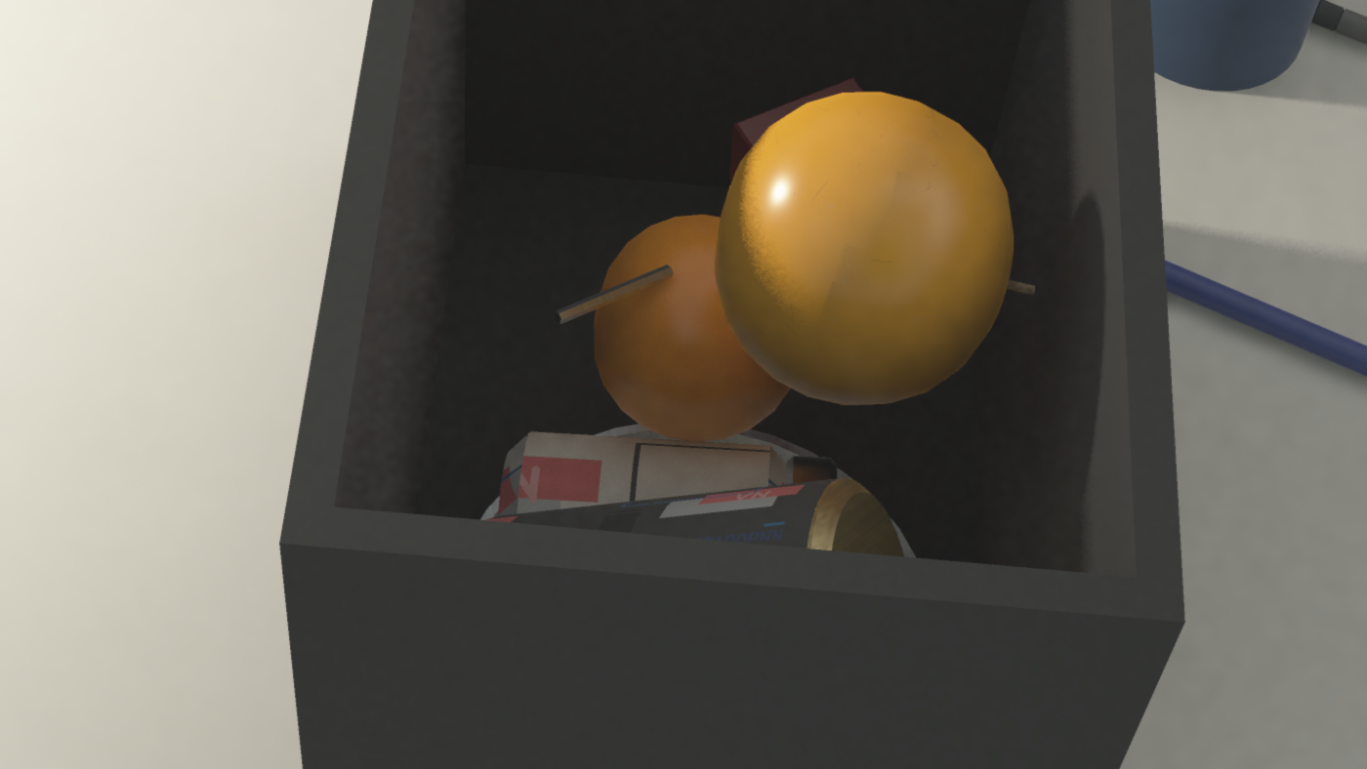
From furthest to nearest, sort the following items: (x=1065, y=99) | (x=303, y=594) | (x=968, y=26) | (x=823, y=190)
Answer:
(x=968, y=26) → (x=1065, y=99) → (x=823, y=190) → (x=303, y=594)

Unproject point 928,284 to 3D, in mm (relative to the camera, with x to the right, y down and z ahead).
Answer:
(61, -25, 667)

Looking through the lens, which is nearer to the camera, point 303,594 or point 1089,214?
point 303,594

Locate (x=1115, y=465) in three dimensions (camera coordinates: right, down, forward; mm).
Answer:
(102, 19, 633)

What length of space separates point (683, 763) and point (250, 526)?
234mm

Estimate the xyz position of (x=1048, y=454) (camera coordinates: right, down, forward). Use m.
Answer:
(0.100, 0.019, 0.733)

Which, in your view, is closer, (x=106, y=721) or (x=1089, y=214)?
(x=1089, y=214)

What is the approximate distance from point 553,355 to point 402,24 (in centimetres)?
22.8

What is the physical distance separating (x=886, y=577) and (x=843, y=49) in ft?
1.042

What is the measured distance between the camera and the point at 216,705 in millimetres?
807

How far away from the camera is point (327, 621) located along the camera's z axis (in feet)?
2.011

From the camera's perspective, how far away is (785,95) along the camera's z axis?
89.1 cm

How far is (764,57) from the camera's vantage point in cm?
87.6

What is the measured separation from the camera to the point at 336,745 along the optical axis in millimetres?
663

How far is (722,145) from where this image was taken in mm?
914

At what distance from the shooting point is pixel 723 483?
0.769 metres

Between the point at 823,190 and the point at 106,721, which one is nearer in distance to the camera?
the point at 823,190

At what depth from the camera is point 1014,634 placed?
59.9 cm

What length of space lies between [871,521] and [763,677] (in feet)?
0.292

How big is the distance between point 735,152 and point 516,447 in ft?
0.355

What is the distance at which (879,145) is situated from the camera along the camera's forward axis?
671mm

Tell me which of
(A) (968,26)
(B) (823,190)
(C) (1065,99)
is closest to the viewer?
(B) (823,190)

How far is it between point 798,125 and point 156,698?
27.6 centimetres
